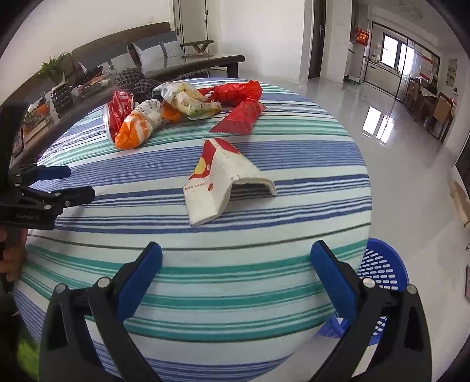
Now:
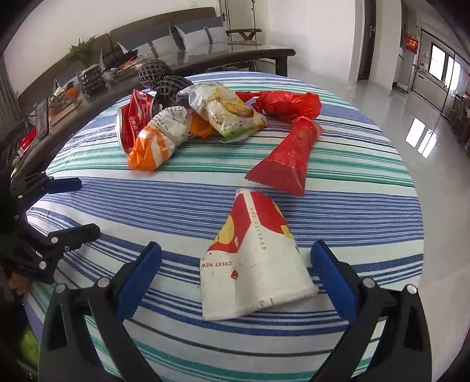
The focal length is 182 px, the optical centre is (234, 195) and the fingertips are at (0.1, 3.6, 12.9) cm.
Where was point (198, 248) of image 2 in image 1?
[181, 182]
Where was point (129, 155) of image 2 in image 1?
[117, 137]
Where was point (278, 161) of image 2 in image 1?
[231, 119]
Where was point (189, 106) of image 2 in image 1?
[162, 99]
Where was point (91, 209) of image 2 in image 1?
[84, 184]
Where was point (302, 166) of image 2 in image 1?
[249, 123]
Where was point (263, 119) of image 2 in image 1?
[218, 105]
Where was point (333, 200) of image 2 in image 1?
[278, 145]
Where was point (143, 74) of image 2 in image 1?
[121, 80]
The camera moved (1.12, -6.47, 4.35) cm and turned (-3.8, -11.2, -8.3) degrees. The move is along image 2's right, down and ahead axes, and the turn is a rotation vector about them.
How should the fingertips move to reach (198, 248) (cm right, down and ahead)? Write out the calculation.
In image 1: (181, 182)
Lens distortion: small
Corrected for the turn = (181, 182) rotated by (3.8, 11.2, 8.3) degrees = (221, 166)
Parallax in y = 166 − 248 = -82 px
Pixels from centre = 166 − 195 = -29 px
Depth = (focal length × move down − pixels from centre × move ahead) ÷ parallax = (182 × (-6.47) − (-29) × 4.35) ÷ (-82) = (-1177.54 − (-126.15)) ÷ (-82) = -1051.39 ÷ (-82) = 12.8 cm
Right of the camera ≈ -2.7 cm
Down from the camera ≈ 3.9 cm
From the fingertips = (right, down, depth) − fingertips = (-2.7, 3.9, 12.8) − (0.1, 3.6, 12.9) = (-2.8, 0.3, -0.1) cm
Between the fingers? maybe
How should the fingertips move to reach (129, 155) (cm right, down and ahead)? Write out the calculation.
In image 1: (117, 137)
Lens distortion: too large to triangulate
Depth by eye ≈ 16.2 cm
Right of the camera ≈ -10.9 cm
Down from the camera ≈ -4.1 cm
From the fingertips = (right, down, depth) − fingertips = (-10.9, -4.1, 16.2) − (0.1, 3.6, 12.9) = (-11.0, -7.7, 3.3) cm
Between the fingers? no
